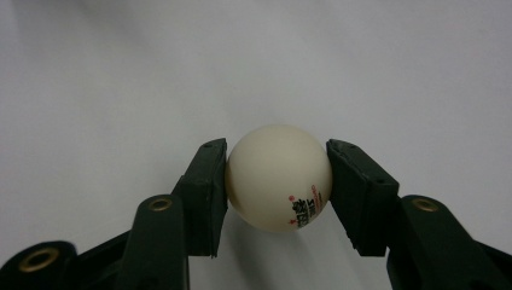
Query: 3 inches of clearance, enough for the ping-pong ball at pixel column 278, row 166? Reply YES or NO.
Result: YES.
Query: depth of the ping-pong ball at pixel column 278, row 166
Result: 3 inches.
